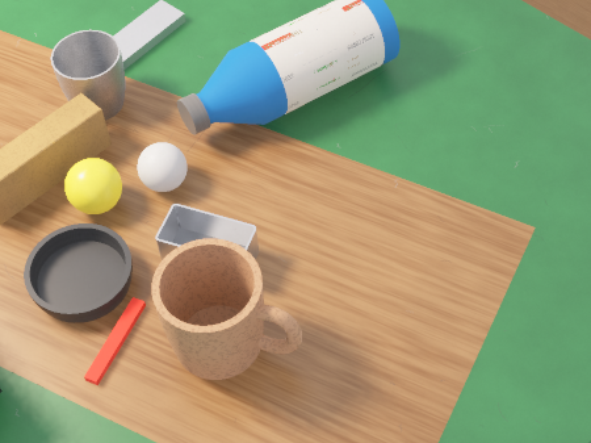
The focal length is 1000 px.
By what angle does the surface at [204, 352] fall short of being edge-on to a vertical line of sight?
3 deg

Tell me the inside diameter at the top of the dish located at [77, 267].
69mm

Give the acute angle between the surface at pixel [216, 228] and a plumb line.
0 deg

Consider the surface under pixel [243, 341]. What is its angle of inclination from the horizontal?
87 deg

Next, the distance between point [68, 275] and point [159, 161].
108mm

